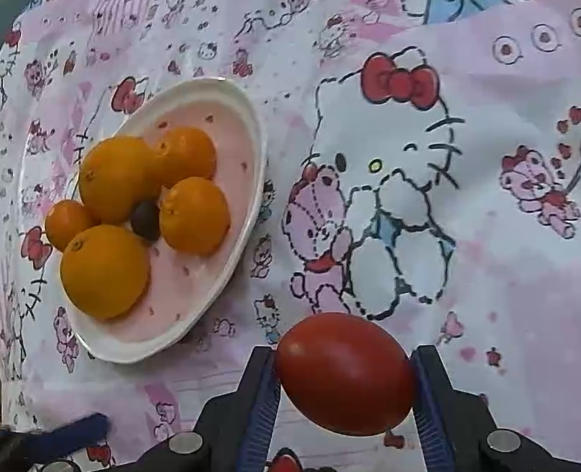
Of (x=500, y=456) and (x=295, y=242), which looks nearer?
(x=500, y=456)

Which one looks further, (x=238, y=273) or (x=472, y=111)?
(x=238, y=273)

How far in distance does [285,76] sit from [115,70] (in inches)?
9.20

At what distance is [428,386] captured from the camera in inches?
3.73

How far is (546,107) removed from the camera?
0.570ft

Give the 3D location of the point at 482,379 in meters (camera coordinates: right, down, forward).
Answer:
(0.071, 0.054, 0.149)

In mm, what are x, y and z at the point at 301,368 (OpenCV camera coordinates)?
(2, 34, 109)

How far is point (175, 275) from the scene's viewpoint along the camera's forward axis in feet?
0.906

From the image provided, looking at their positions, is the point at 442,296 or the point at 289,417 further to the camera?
the point at 289,417

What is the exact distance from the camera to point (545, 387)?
13.4 centimetres

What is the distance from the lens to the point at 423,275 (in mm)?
180

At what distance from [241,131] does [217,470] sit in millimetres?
226

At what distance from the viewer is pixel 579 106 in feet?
0.534

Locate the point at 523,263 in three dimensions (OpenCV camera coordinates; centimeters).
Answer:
(9.1, 1.1, 15.7)

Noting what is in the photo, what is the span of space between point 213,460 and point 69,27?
568 millimetres

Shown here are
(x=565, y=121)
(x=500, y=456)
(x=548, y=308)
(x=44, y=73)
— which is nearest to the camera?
(x=500, y=456)

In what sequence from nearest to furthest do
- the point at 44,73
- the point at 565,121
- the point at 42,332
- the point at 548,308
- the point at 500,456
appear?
1. the point at 500,456
2. the point at 548,308
3. the point at 565,121
4. the point at 42,332
5. the point at 44,73

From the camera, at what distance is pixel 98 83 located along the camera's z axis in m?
0.419

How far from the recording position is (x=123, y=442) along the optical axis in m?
0.250

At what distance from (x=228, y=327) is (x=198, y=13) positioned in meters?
0.268

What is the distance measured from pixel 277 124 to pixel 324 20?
8.0cm

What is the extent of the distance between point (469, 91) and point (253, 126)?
12.2 cm

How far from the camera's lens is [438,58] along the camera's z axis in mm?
203
